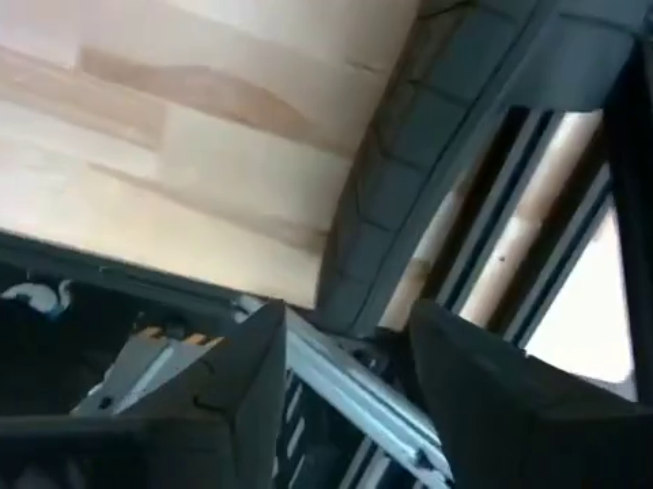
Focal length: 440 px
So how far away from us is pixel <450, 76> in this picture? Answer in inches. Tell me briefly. In this image, the depth of pixel <450, 76> is roughly 5.5 in.
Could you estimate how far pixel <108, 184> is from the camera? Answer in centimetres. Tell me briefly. The camera is separated from pixel <108, 184> by 24.1 cm.
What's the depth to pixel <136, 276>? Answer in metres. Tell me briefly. From the lens, pixel <136, 276> is about 0.265 m away.
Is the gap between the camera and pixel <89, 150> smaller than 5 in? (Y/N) N
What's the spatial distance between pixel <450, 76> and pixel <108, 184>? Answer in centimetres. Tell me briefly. The segment joining pixel <450, 76> and pixel <108, 184> has a length of 19.0 cm.
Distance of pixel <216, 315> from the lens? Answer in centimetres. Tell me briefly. Seen from the camera, pixel <216, 315> lies at a depth of 27.6 cm.
